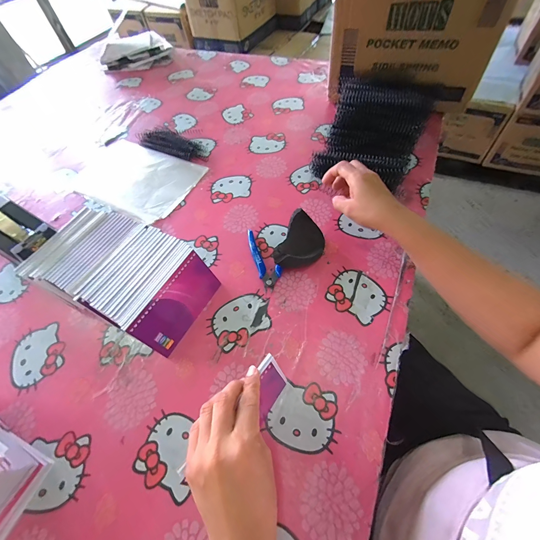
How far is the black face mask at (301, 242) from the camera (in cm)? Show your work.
Endpoints: (308, 215), (280, 268)
Physical size: about 9.5 cm
Size in the image = sqrt((308 - 280)^2 + (268 - 215)^2) = 60 px
Focal length: about 270 px
Depth = focal length * physical size / size in the image = 270 * 9.5 / 60 = 42.8 cm
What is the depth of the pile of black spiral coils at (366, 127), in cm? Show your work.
Endpoints: (434, 86), (393, 193)
Physical size: about 22.9 cm
Size in the image = sqrt((434 - 393)^2 + (193 - 86)^2) = 115 px
Depth = focal length * physical size / size in the image = 270 * 22.9 / 115 = 53.8 cm
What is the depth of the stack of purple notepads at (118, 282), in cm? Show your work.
Endpoints: (54, 233), (199, 315)
Physical size: about 24.3 cm
Size in the image = sqrt((199 - 54)^2 + (315 - 233)^2) = 167 px
Depth = focal length * physical size / size in the image = 270 * 24.3 / 167 = 39.3 cm
